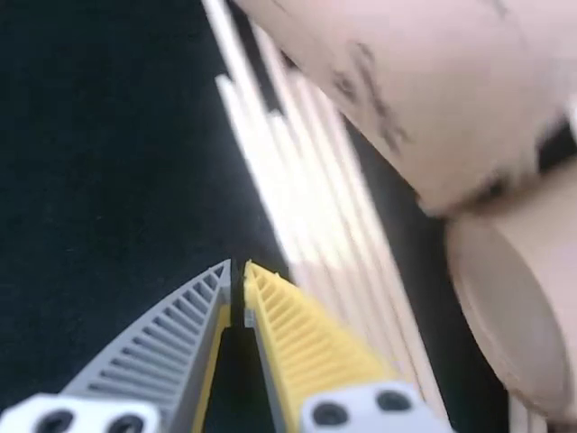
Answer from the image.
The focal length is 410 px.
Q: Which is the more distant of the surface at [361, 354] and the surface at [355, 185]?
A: The surface at [355, 185] is farther.
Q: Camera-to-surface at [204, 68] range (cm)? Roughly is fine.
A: I'd say 14 centimeters.
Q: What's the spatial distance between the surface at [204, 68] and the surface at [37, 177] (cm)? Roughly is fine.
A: Estimated: 7 centimeters.
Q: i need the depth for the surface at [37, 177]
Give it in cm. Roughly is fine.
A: Maybe 13 centimeters.
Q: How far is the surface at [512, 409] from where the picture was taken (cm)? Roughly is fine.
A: The depth is 13 centimeters.
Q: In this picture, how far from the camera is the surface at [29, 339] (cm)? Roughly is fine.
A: About 13 centimeters.
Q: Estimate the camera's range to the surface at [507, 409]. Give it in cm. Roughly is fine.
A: The surface at [507, 409] sits about 13 centimeters away.
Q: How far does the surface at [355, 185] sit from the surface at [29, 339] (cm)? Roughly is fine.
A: 12 centimeters or so.
